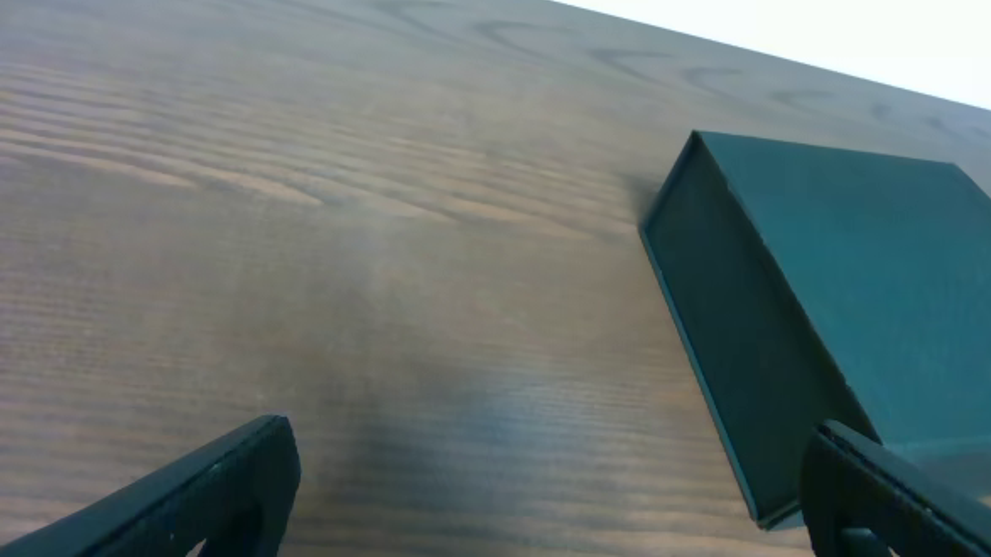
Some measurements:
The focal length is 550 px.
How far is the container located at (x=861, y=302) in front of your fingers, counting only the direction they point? Looks like 13.2cm.
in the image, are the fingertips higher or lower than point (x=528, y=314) The fingertips are lower in the image.
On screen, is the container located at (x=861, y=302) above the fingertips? Yes.
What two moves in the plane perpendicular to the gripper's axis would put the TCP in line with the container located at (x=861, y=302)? Move the gripper 13.8cm right and 5.1cm down.
